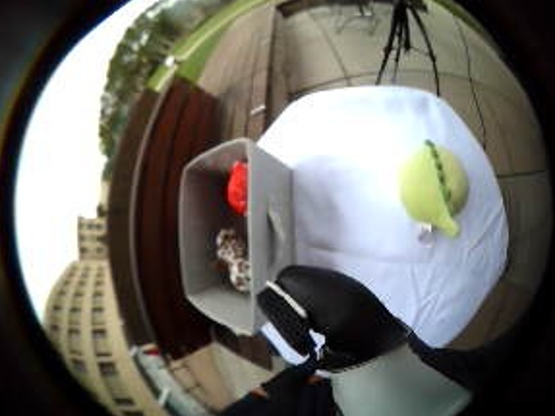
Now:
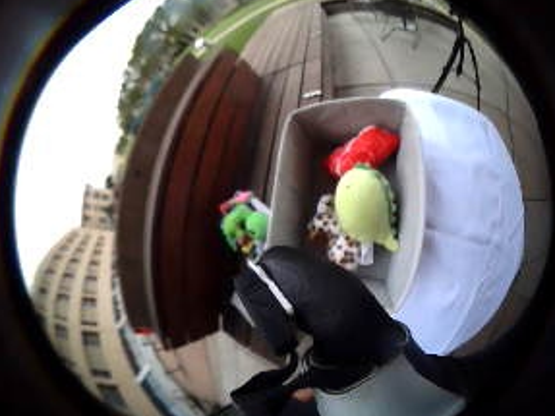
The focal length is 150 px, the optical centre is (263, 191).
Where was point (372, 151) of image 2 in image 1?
[240, 189]
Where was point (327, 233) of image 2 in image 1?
[224, 261]
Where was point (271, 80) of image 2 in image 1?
[225, 98]
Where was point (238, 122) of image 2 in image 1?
[197, 148]
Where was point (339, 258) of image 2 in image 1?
[234, 282]
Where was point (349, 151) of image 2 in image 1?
[230, 191]
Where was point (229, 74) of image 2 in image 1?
[182, 103]
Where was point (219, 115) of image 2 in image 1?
[177, 145]
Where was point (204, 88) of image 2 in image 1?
[159, 123]
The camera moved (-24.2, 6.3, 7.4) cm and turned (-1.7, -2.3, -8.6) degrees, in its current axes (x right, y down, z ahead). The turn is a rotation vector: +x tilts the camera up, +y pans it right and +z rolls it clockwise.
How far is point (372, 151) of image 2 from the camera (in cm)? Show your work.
In image 1: (240, 189)
Lens distortion: too large to triangulate
Depth ~ 25.3 cm
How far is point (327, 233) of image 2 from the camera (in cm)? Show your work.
In image 1: (224, 261)
Lens distortion: too large to triangulate
Depth ~ 29.4 cm
